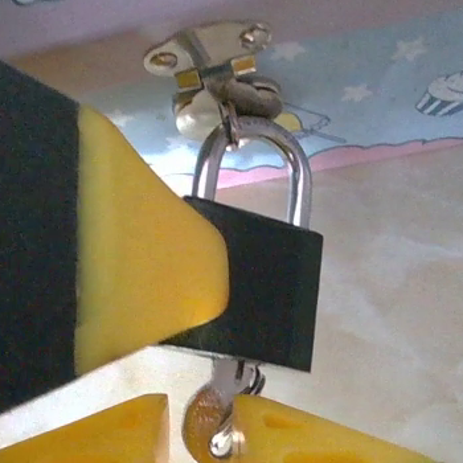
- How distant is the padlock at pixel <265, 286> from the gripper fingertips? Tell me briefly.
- The fingertips are 27 millimeters from the padlock at pixel <265, 286>.
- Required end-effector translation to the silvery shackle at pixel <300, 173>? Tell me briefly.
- Looks like 22 millimeters to the right, 33 millimeters up and 38 millimeters forward.
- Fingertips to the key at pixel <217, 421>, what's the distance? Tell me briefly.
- Looks like 6 millimeters.
